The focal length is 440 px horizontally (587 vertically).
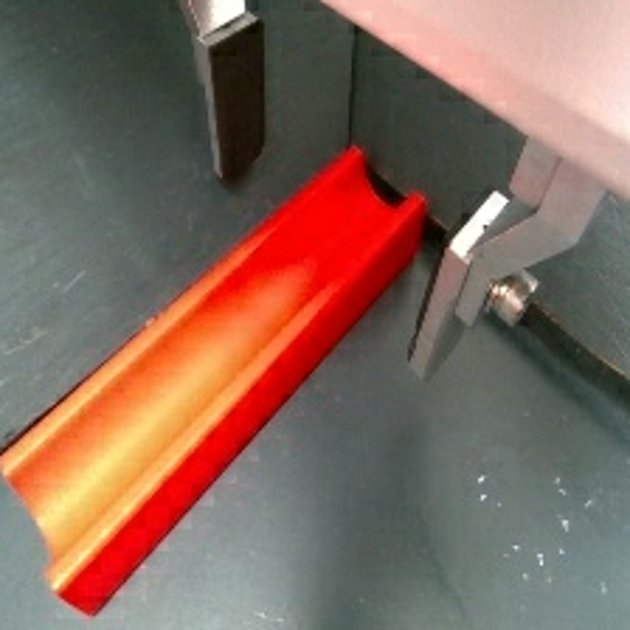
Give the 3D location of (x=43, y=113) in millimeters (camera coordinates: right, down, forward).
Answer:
(-88, -49, 139)

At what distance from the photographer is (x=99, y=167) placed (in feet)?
0.488

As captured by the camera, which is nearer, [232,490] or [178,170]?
[232,490]

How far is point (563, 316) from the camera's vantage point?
157mm

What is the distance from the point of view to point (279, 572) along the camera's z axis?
5.02 inches

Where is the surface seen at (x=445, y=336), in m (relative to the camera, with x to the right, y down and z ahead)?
(0.037, 0.005, 0.126)

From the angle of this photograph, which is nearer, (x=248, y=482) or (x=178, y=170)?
(x=248, y=482)

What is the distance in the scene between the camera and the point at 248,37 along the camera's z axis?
0.482 feet

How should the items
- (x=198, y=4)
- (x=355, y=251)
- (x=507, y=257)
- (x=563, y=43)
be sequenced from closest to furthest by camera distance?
1. (x=563, y=43)
2. (x=507, y=257)
3. (x=198, y=4)
4. (x=355, y=251)

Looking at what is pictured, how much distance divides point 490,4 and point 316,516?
4.34 inches

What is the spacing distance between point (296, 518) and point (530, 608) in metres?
0.069

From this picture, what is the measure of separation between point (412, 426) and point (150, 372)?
8.8cm

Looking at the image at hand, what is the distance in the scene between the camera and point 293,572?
0.127 meters

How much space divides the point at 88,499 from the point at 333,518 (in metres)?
0.073

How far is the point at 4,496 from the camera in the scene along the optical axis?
136 mm

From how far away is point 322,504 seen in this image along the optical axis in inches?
5.40

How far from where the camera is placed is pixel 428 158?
0.605ft

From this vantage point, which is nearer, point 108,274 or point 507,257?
point 507,257

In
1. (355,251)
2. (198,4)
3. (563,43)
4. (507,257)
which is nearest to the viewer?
(563,43)

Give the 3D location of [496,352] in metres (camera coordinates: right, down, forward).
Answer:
(0.067, 0.011, 0.164)

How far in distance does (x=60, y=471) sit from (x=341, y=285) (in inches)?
3.82

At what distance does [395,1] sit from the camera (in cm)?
7.0

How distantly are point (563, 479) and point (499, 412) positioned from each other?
2.4cm
